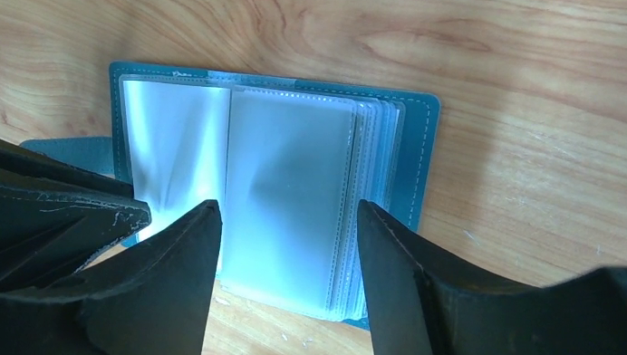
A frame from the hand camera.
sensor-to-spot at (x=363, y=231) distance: 13 centimeters
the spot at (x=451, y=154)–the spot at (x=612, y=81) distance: 5 centimeters
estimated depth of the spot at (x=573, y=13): 13 centimeters
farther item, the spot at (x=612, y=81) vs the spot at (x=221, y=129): The spot at (x=221, y=129)
